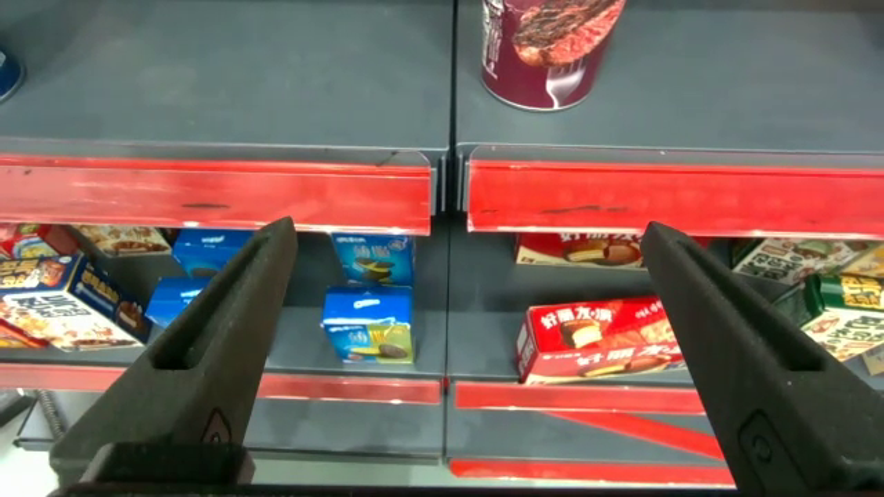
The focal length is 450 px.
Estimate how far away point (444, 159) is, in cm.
24.3
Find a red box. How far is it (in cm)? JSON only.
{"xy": [584, 340], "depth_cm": 49.6}
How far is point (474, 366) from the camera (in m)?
0.59
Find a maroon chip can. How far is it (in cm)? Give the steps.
Pixel: (544, 40)
Opposite edges: (482, 55), (601, 55)
Span in pixels = 601 - 482 = 119 px
Physical span: about 6.2 cm
Depth = focal length * physical span / span in pixels = 450 * 6.2 / 119 = 23.4 cm
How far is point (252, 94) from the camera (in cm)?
26.8
